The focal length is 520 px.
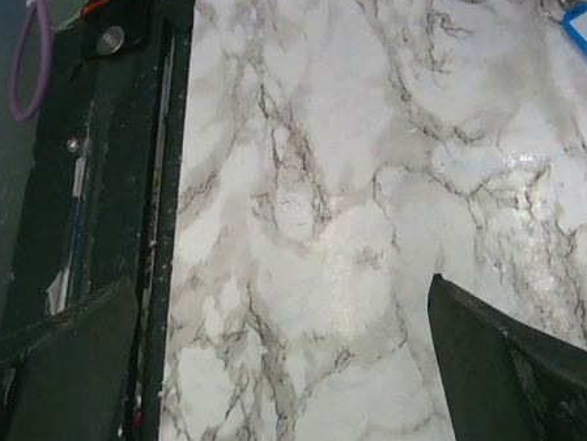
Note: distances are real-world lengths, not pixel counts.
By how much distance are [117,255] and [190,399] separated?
0.13 metres

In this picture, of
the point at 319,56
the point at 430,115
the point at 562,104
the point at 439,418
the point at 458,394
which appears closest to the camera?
the point at 458,394

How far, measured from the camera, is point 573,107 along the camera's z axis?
0.29 meters

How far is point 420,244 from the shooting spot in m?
0.30

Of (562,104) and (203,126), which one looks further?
(203,126)

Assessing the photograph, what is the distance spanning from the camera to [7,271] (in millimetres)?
418

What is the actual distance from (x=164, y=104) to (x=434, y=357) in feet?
0.95

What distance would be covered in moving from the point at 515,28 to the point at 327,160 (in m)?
0.15

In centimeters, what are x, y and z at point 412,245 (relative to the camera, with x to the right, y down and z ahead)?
(7.0, 1.5, 30.2)

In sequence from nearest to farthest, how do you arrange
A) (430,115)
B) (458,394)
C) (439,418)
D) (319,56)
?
(458,394) < (439,418) < (430,115) < (319,56)

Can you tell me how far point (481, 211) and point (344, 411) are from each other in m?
0.14

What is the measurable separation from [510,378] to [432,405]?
0.19 meters

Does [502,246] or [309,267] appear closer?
[502,246]

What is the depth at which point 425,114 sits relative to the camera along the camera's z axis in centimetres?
32.7

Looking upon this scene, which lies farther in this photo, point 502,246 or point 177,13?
point 177,13

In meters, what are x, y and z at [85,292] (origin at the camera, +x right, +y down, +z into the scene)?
(-0.155, 0.054, 0.385)

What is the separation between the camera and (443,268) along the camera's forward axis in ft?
0.95

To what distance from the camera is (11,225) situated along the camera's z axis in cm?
43.4

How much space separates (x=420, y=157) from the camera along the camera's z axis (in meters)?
0.32

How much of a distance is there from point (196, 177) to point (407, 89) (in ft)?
0.53

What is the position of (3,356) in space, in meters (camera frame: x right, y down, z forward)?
(-0.052, 0.024, 0.092)

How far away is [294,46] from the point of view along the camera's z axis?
15.19 inches

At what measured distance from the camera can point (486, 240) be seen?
0.942 feet
